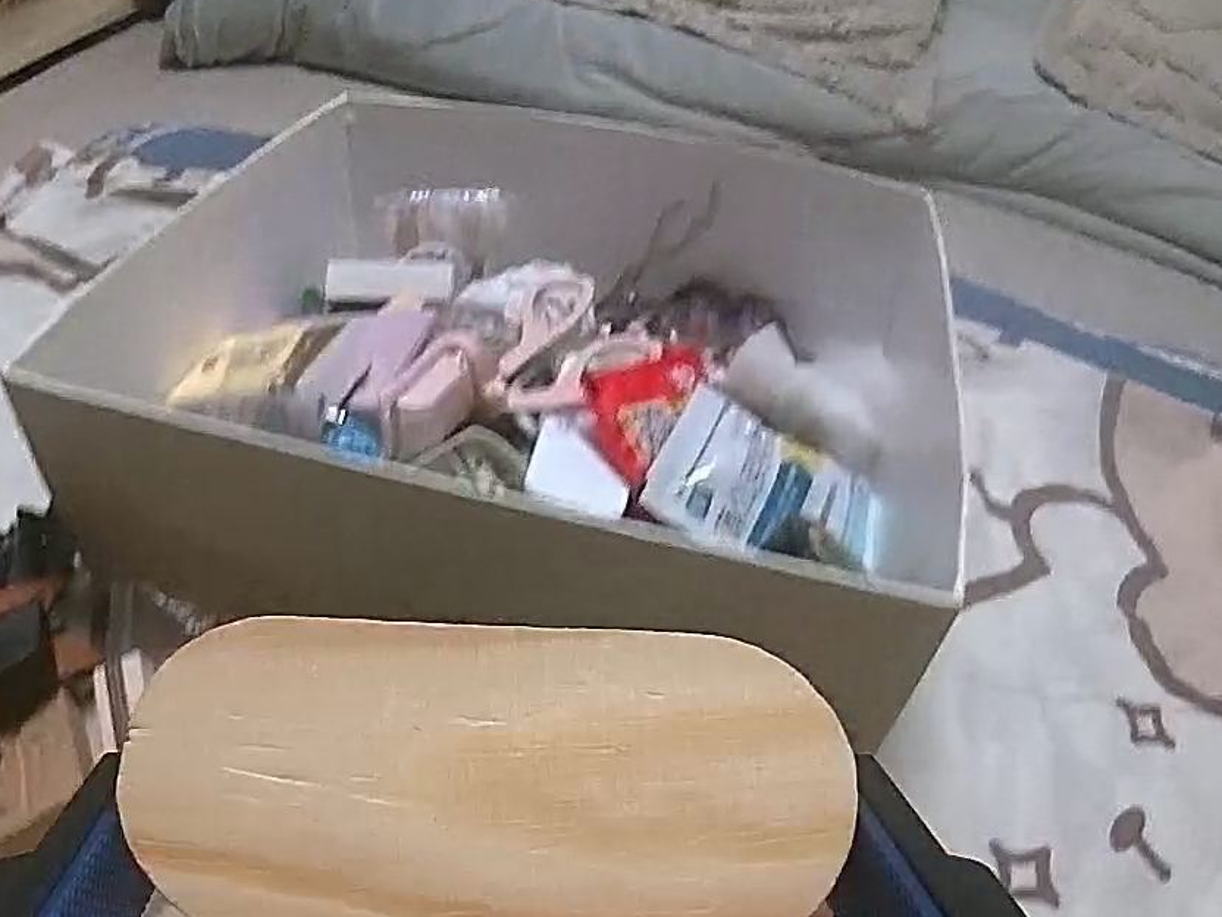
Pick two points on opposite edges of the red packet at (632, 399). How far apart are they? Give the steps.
Actual size ≈ 3.8 cm
Opposite edges: (589, 375), (673, 423)
Apparent size = √((673 − 589)² + (423 − 375)²) = 97 px
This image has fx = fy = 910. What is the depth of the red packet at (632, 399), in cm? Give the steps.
Distance = focal length × actual size / apparent size = 910 × 3.8 / 97 = 35.6 cm
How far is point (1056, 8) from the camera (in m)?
0.647
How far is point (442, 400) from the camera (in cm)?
33.4
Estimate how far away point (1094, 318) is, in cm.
53.6
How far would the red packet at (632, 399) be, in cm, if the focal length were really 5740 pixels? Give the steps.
Distance = focal length × actual size / apparent size = 5740 × 3.8 / 97 = 224.9 cm
